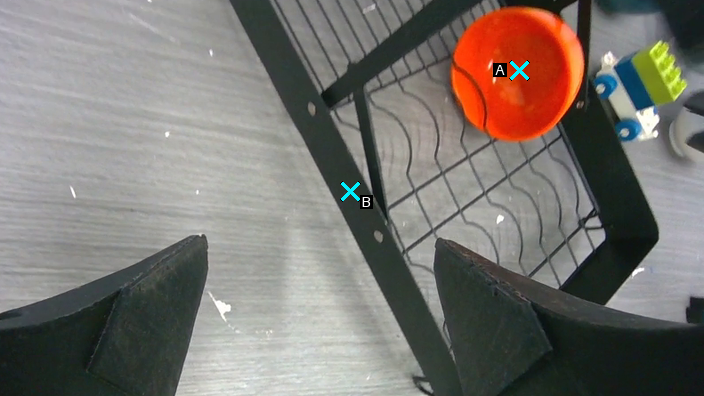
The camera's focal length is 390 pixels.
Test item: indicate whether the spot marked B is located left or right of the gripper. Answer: Right
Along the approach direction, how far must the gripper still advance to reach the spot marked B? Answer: 98mm
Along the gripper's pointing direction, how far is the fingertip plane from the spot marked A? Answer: 232mm
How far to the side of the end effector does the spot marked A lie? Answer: 177mm right
